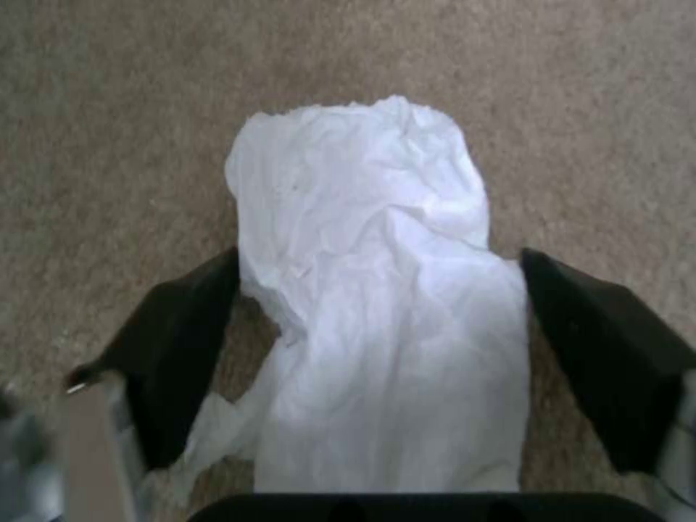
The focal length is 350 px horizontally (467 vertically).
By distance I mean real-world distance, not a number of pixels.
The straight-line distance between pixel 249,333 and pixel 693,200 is 0.166 m.
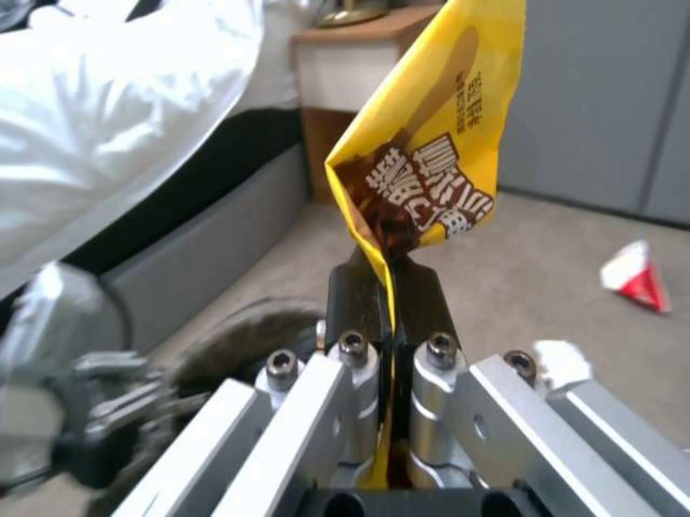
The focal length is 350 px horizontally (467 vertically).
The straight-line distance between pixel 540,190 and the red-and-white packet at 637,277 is 0.404 m.
